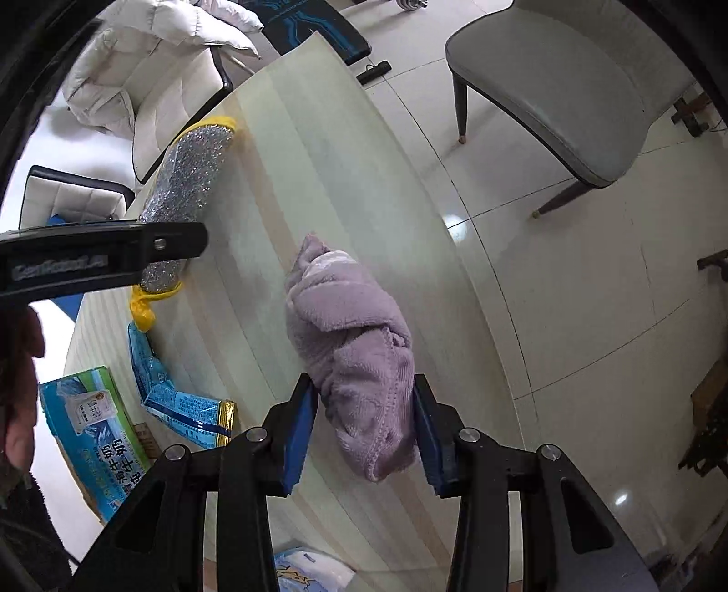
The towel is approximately 4.6 cm in width.
